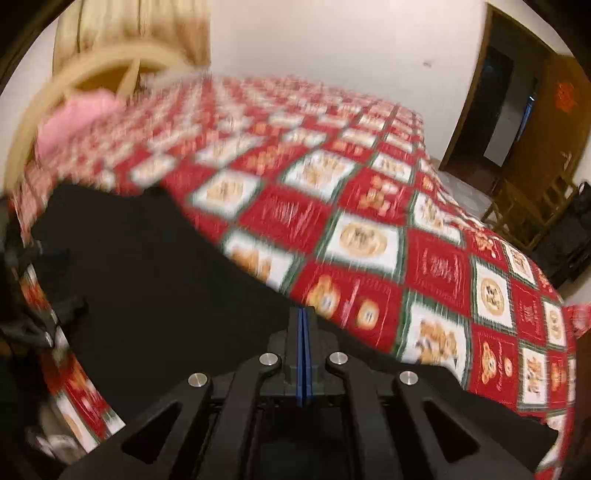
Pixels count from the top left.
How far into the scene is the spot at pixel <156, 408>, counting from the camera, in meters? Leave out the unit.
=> 0.046
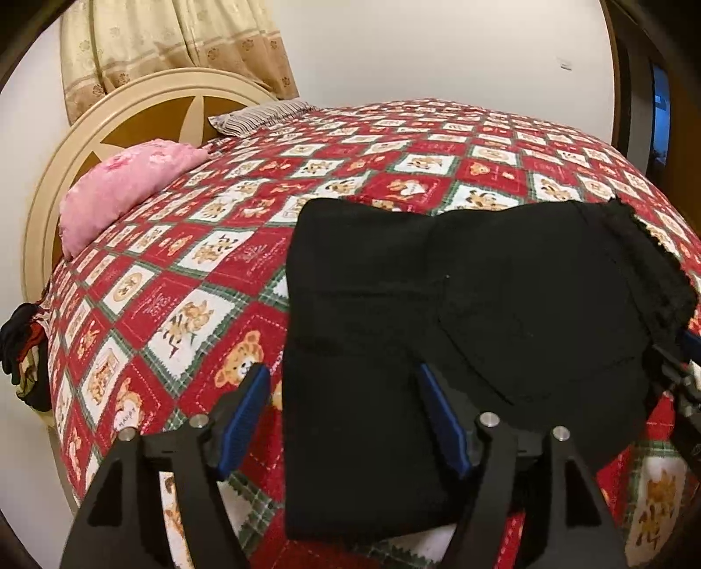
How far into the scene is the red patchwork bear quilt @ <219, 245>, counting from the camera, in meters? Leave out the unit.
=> 0.259
